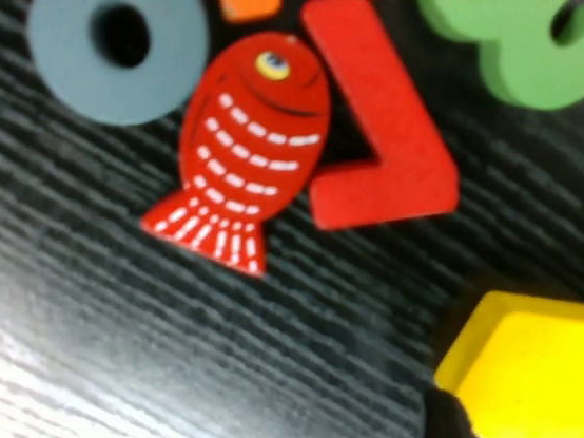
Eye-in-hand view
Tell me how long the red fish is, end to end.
Approx. 40 millimeters.
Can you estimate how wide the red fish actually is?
Approx. 23 millimeters.
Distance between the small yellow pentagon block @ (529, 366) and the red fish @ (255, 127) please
Approx. 69 millimeters.
